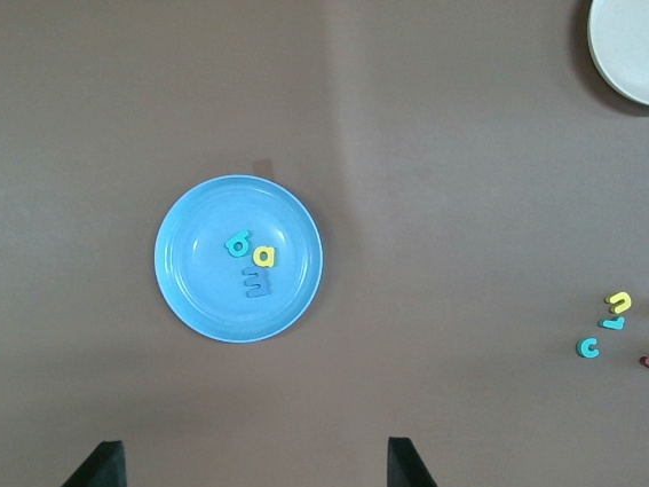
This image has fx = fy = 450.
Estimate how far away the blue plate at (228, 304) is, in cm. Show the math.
Actual size ≈ 19.7 cm
Edge pixels: (238, 175), (238, 342)
Size in the image = 342 − 175 = 167 px
Depth = focal length × actual size ÷ size in the image = 450 × 19.7 ÷ 167 = 53.1 cm
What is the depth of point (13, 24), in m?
0.528
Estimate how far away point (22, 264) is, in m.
0.544
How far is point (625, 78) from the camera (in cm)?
53.5
